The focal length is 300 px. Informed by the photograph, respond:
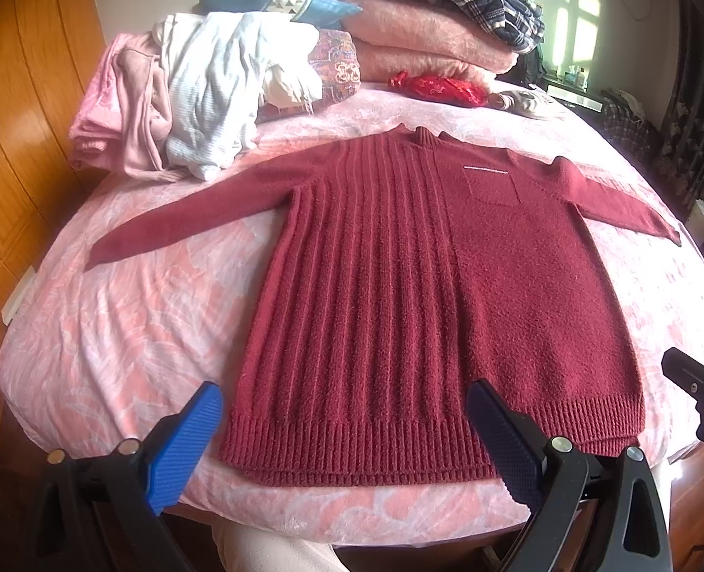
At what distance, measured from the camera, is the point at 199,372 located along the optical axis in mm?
291

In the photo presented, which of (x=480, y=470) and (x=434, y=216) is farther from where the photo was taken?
(x=434, y=216)

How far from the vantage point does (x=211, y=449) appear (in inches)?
9.15

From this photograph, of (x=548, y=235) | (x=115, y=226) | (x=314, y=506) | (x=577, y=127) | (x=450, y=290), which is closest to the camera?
(x=314, y=506)

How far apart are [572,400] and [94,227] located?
897 mm

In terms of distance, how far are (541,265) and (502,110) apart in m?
0.649

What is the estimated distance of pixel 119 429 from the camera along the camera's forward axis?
0.235m

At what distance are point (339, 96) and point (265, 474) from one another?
0.742 m

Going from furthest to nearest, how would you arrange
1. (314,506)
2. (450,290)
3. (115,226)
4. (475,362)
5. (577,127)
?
(577,127) > (115,226) > (450,290) > (475,362) > (314,506)

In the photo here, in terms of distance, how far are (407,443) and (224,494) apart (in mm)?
174

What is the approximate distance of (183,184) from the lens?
1.785 feet

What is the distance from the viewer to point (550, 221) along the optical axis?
38.9cm

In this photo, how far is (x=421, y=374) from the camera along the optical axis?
276 mm

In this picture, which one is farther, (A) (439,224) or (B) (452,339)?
(A) (439,224)

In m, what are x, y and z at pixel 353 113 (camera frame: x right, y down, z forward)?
(0.005, -0.441, 0.685)

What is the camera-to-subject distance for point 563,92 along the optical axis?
1.156 m

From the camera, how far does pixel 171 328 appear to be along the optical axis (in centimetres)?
32.6

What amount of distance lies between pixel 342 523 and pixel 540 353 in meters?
0.255

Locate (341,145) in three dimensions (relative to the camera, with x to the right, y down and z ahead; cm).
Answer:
(-1.9, -27.2, 54.0)

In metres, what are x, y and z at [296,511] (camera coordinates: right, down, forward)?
(-0.046, 0.192, 0.202)

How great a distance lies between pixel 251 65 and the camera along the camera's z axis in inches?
18.61

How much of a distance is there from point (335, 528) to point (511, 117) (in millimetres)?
958

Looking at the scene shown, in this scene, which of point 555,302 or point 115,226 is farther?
point 115,226
